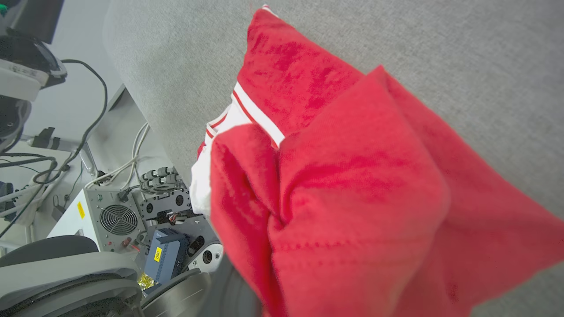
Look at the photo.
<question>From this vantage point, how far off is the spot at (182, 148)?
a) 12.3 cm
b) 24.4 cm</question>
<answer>b)</answer>
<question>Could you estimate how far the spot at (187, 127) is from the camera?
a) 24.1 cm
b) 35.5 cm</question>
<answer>a)</answer>
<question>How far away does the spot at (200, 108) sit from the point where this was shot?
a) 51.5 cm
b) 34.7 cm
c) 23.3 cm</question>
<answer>c)</answer>
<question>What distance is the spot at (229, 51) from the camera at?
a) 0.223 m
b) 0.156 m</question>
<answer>a)</answer>
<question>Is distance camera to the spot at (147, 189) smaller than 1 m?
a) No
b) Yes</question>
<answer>b)</answer>
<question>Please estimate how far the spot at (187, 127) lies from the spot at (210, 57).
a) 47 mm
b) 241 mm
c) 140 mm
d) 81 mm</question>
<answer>d)</answer>
